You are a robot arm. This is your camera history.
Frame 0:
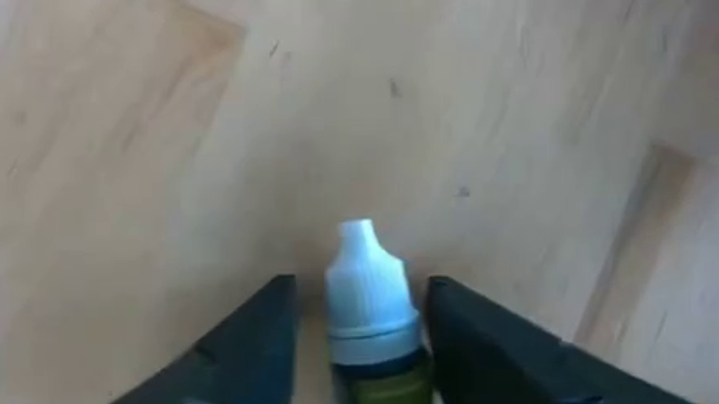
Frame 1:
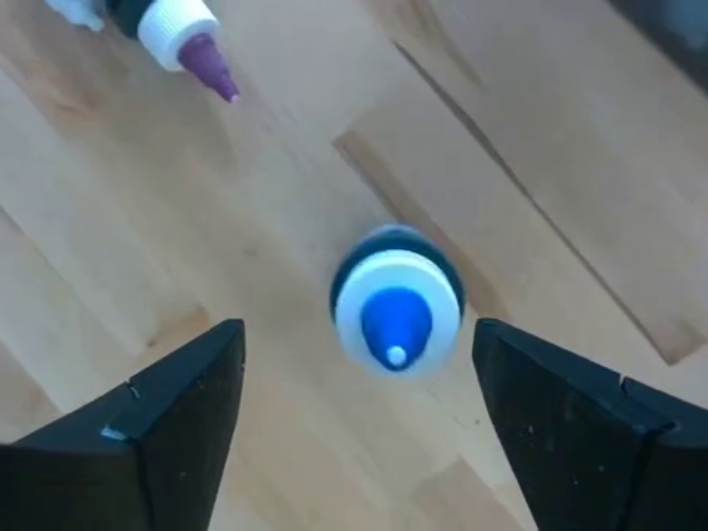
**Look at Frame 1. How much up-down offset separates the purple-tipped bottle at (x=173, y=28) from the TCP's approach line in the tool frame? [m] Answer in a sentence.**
In the end effector frame, the vertical misalignment between the approach axis and the purple-tipped bottle at (x=173, y=28) is 0.075 metres up.

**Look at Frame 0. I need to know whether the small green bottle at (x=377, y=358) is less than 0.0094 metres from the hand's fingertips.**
No.

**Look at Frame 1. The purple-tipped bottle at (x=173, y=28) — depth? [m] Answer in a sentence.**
From the lens, the purple-tipped bottle at (x=173, y=28) is about 0.170 metres away.

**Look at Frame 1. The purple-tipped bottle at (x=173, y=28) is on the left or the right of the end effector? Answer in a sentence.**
Measured against the claw, the purple-tipped bottle at (x=173, y=28) lies left.

